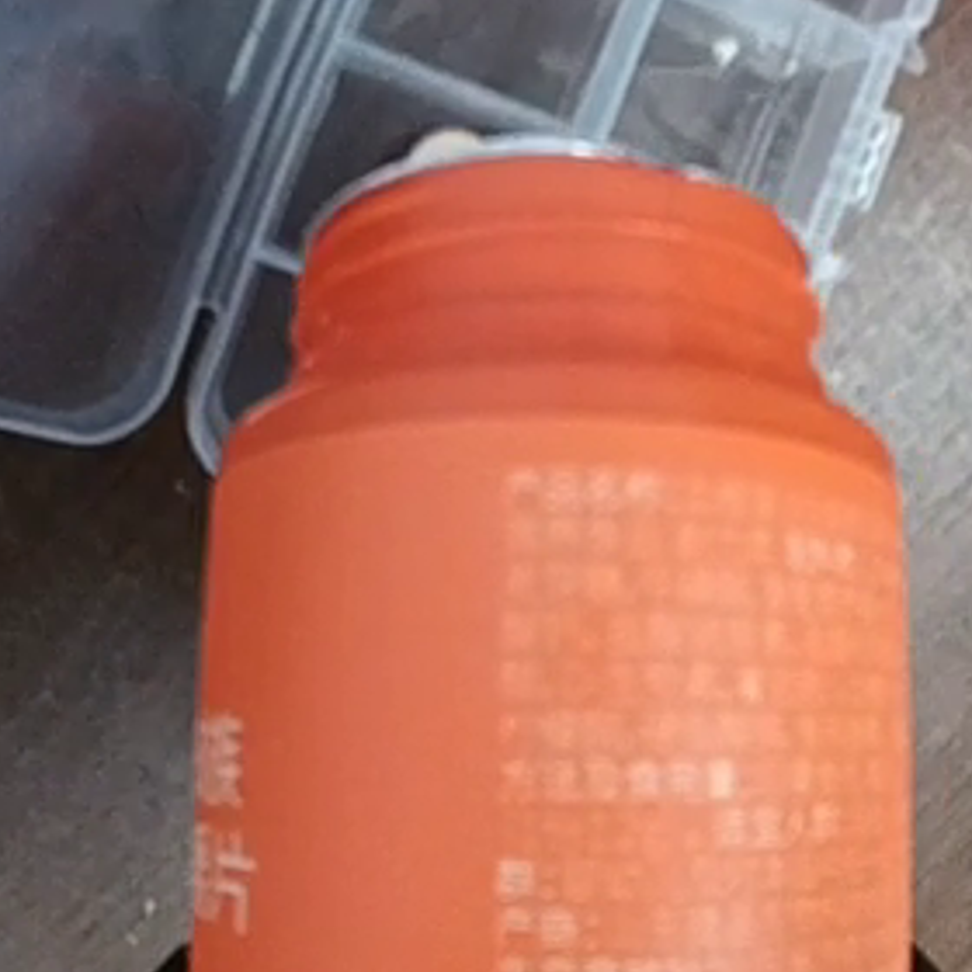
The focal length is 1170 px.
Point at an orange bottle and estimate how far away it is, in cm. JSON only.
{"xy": [550, 890], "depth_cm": 6.0}
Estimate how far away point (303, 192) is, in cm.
13.6
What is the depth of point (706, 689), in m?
0.06
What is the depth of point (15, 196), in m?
0.14
